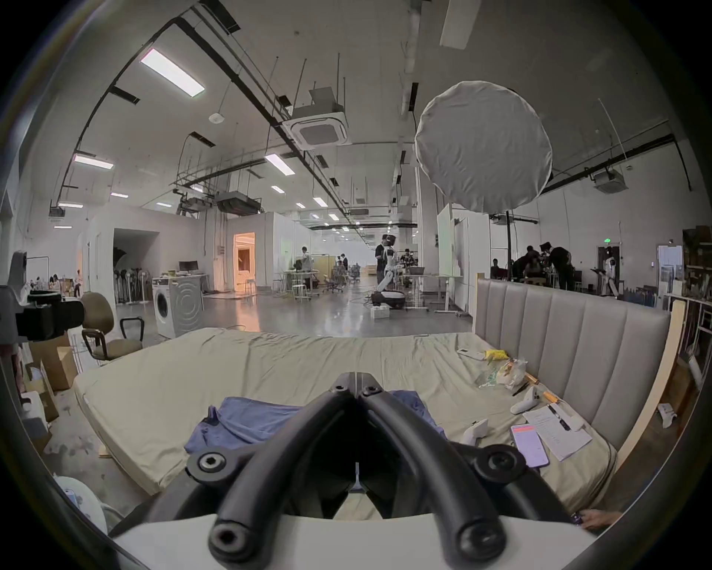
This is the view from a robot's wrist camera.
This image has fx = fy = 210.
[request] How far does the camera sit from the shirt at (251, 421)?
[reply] 0.473m
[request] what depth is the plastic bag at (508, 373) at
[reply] 0.581m
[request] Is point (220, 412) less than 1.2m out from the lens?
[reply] yep
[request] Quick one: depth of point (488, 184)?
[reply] 1.016m
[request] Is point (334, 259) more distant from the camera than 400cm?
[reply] yep
